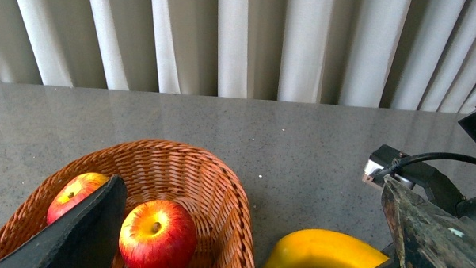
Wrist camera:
**Fingertips to the basket apple near column 158, row 239, what's the distance (cm)?**
about 20.2 centimeters

**Fingertips to the banana near column 336, row 253, what's the distance (cm)?**
about 27.2 centimeters

**Fingertips to the woven basket near column 165, row 170, what's the distance (cm)?**
about 32.7 centimeters

